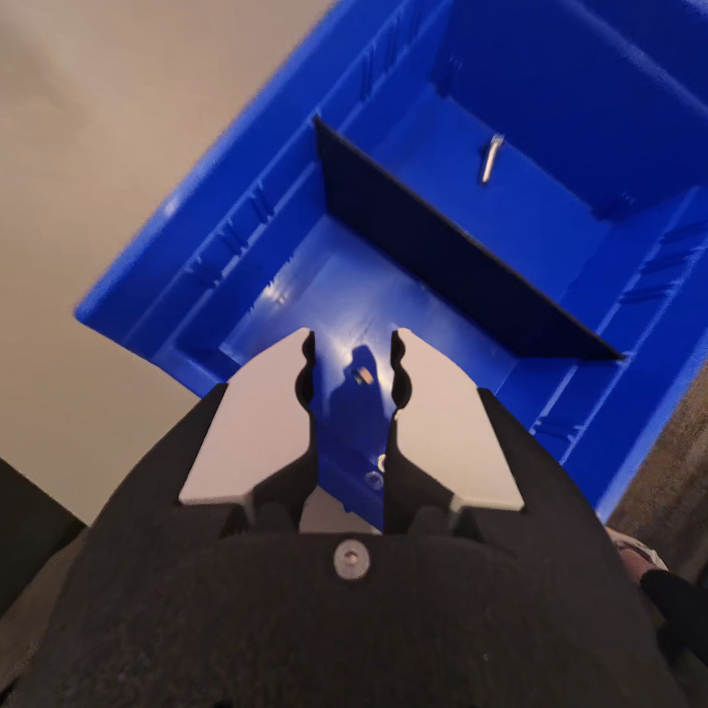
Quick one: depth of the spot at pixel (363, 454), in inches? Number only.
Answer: 8.5
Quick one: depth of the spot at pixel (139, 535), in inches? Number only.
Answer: 2.2
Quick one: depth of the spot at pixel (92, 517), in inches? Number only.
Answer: 7.9
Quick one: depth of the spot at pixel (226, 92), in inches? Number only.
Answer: 8.8
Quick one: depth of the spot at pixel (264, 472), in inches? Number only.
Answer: 2.6
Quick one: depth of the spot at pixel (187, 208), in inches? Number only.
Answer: 4.7
